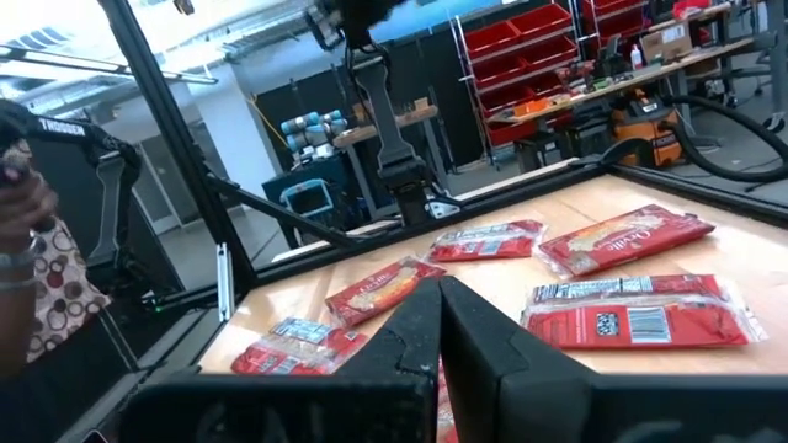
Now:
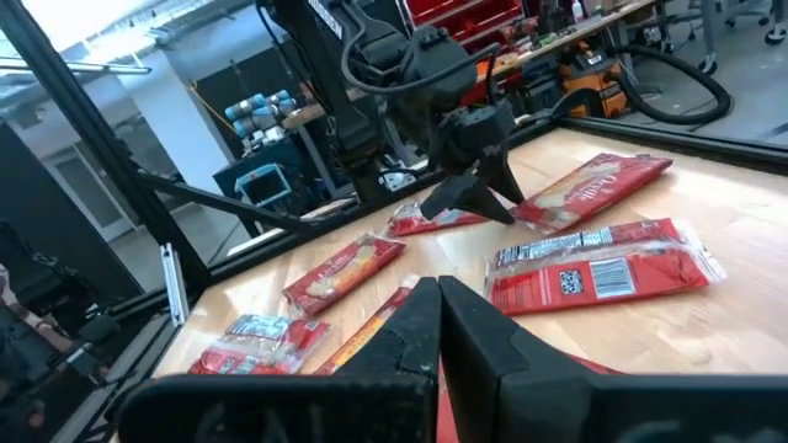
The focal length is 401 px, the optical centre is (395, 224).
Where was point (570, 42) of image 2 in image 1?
[626, 88]
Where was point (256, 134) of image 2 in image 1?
[306, 149]
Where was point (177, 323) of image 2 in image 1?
[223, 318]
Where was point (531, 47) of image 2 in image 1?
[584, 90]
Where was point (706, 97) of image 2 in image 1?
[770, 156]
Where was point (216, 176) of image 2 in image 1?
[264, 185]
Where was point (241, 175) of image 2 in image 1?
[288, 186]
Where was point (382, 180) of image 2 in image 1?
[428, 207]
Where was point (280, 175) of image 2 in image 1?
[324, 190]
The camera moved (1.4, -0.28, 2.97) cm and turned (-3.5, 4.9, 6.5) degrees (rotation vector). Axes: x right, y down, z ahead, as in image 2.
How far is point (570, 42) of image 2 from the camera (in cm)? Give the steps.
Match in image 1: (626, 88)
Lens distortion: small
Corrected for the turn = (626, 88) rotated by (3.5, -4.9, -6.5) degrees = (570, 43)
Parallax in y = 43 - 42 = 1 px, too small to triangulate
Estimated depth ≈ 275.4 cm
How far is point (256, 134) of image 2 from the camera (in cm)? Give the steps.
Match in image 1: (306, 149)
Lens distortion: small
Corrected for the turn = (306, 149) rotated by (3.5, -4.9, -6.5) degrees = (258, 134)
Parallax in x = 258 - 256 = 2 px, too small to triangulate
Estimated depth ≈ 252.7 cm
